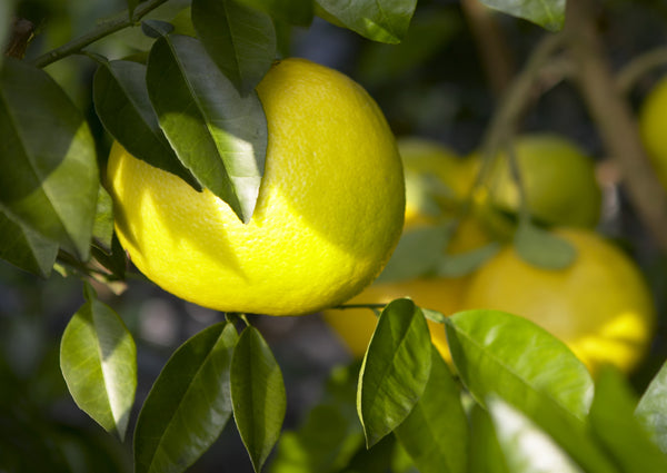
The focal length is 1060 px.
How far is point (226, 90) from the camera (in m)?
0.347
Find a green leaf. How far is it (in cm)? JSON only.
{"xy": [209, 121], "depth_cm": 34.3}
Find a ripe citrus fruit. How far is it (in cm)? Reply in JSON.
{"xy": [290, 215], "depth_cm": 36.2}
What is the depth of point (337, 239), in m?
0.369
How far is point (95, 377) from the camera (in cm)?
37.6
